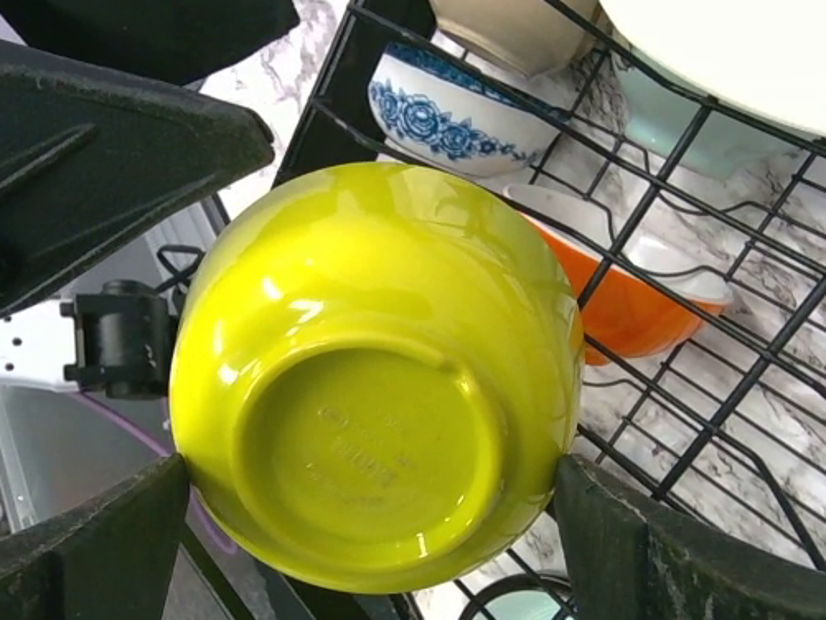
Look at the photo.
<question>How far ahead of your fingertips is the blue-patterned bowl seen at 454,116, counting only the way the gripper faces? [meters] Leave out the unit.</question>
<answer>0.227</answer>
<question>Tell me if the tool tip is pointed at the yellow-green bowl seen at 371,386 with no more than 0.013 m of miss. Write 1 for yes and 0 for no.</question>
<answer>0</answer>
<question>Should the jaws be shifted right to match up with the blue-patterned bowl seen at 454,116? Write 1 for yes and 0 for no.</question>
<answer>1</answer>
